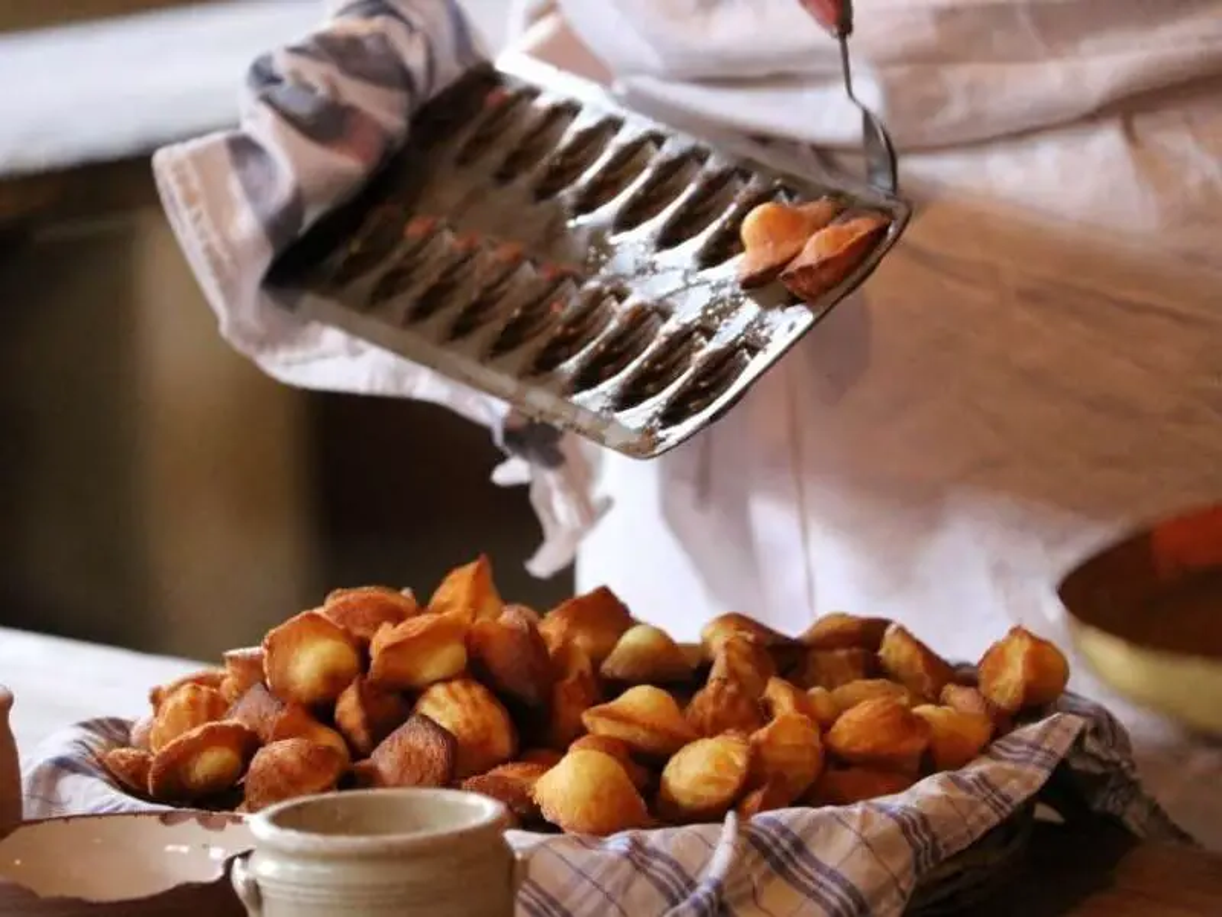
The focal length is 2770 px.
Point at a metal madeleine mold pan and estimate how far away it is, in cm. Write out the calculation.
Pixel: (568, 257)
Endpoints: (312, 230), (853, 289)
Size in the image = sqrt((853 - 312)^2 + (289 - 230)^2) = 544 px
Actual size: about 33.5 cm
Distance = focal length * actual size / size in the image = 2770 * 33.5 / 544 = 170.6 cm
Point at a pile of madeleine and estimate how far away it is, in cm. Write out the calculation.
Pixel: (578, 711)
Endpoints: (104, 757), (1066, 680)
Size in the image = sqrt((1066 - 104)^2 + (757 - 680)^2) = 965 px
Actual size: about 49.2 cm
Distance = focal length * actual size / size in the image = 2770 * 49.2 / 965 = 141.2 cm
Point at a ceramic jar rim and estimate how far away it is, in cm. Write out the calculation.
Pixel: (379, 842)
Endpoints: (251, 830), (507, 818)
Size in the image = sqrt((507 - 251)^2 + (830 - 818)^2) = 256 px
Actual size: about 10.1 cm
Distance = focal length * actual size / size in the image = 2770 * 10.1 / 256 = 109.3 cm
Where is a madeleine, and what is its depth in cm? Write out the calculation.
Pixel: (590, 797)
Endpoints: (536, 781), (648, 813)
Size in the image = sqrt((648 - 536)^2 + (813 - 781)^2) = 116 px
Actual size: about 5.5 cm
Distance = focal length * actual size / size in the image = 2770 * 5.5 / 116 = 131.3 cm
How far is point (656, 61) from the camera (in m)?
1.855
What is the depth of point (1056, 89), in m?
1.694
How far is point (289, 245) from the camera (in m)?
1.867
